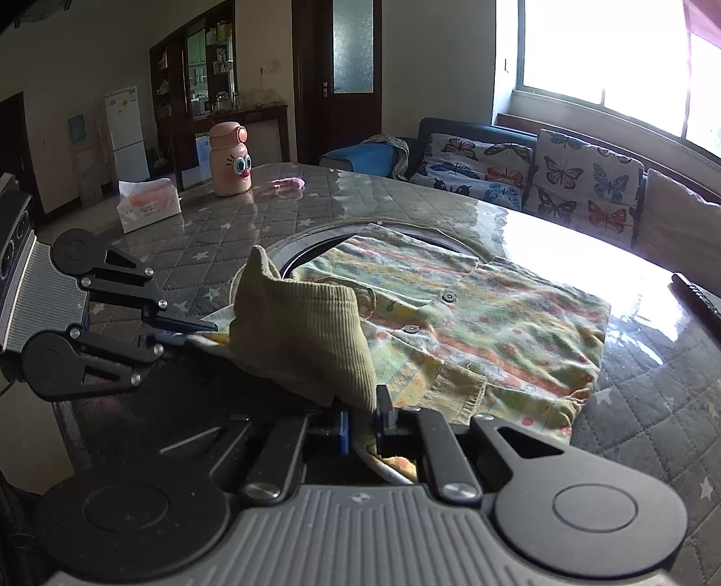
**Question:** What's the 3D distance the spot at pixel (124, 354) to the spot at pixel (114, 161)? Tell me briefly.
**Answer:** approx 4782 mm

**Question:** Quick one: the spot at pixel (114, 161) nearer the lens than the spot at pixel (269, 198)? Yes or no?
**Answer:** No.

**Question:** I'm trying to figure out if the spot at pixel (394, 216) or the spot at pixel (124, 354) is closer to the camera. Which? Answer in a sentence.
**Answer:** The spot at pixel (124, 354) is nearer the lens.

**Question:** How far away from the viewer does the spot at pixel (490, 359) sit? Answer in a sentence.
**Answer:** The depth is 256 mm.

**Question:** If I drew a straight line from the spot at pixel (269, 198) to the spot at pixel (490, 359), how long would it be? Answer in a sentence.
**Answer:** It's about 514 mm.

**Question:** Measure how far the spot at pixel (394, 216) and the spot at pixel (359, 85) are from each other. Tell me briefly.
**Answer:** Around 2551 mm, point to point.

